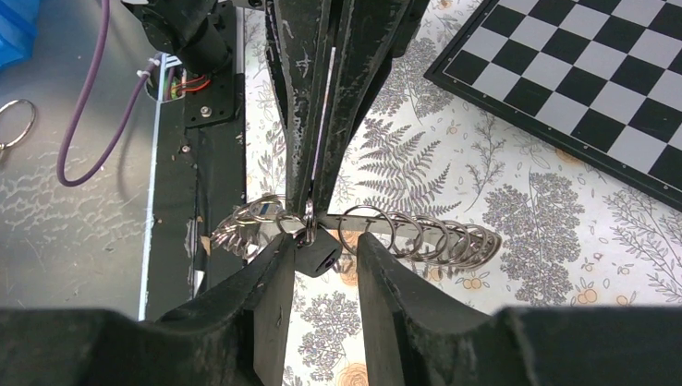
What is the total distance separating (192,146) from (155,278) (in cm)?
16.7

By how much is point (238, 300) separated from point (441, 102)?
0.41m

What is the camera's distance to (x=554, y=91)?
407mm

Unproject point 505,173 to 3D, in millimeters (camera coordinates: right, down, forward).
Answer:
(167, -20, 410)

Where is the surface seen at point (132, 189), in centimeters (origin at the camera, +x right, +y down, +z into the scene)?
(-26.6, -0.4, 49.9)

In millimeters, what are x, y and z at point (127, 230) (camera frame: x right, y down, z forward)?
(-262, 46, 480)

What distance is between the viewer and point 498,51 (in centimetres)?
43.5

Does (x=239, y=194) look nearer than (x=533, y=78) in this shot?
No

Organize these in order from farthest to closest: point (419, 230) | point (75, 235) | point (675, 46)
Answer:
1. point (75, 235)
2. point (675, 46)
3. point (419, 230)

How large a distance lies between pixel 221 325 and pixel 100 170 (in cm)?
55.1

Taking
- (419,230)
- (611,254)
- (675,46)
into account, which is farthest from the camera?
(675,46)

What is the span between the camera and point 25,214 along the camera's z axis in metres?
0.52

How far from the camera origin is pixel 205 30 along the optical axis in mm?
474

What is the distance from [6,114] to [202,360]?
76.0 cm

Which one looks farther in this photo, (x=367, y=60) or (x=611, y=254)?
(x=611, y=254)

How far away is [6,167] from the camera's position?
560mm

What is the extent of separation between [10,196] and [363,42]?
0.64 meters

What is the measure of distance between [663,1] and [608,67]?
0.312 ft

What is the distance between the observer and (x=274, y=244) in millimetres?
129

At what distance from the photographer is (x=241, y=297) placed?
0.278 ft

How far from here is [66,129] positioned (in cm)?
56.0

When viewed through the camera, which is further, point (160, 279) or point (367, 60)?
point (160, 279)

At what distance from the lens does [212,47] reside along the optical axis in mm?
492
